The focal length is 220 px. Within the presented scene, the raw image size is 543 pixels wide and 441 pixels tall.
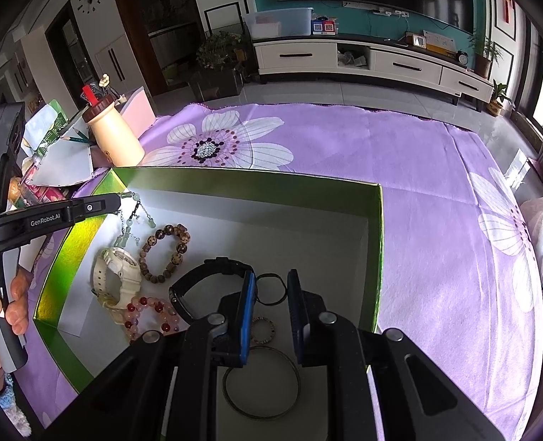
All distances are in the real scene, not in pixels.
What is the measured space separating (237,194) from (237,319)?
11.6 cm

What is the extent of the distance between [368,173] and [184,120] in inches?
14.12

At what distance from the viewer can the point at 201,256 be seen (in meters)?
0.201

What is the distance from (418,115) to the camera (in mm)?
1060

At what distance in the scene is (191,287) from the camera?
0.182m

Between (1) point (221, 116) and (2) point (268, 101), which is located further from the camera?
(2) point (268, 101)

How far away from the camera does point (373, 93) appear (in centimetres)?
124.6

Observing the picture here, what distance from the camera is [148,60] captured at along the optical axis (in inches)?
66.60

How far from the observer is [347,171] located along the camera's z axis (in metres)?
0.239

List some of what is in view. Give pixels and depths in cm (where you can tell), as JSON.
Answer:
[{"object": "black watch", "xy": [194, 276], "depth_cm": 17.4}, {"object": "cream watch", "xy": [117, 275]}, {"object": "brown bead bracelet", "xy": [165, 251]}]

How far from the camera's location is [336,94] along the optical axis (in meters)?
1.269

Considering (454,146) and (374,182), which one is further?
(454,146)

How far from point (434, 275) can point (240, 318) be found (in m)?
0.176

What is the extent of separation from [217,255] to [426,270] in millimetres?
195

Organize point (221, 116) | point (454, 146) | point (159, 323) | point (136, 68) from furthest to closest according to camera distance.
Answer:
point (136, 68) → point (221, 116) → point (454, 146) → point (159, 323)

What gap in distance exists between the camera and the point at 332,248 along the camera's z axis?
0.183 m

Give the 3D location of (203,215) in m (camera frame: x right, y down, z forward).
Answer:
(-0.072, -0.006, 0.225)

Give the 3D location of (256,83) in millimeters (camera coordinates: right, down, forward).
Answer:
(-123, -1133, 1554)
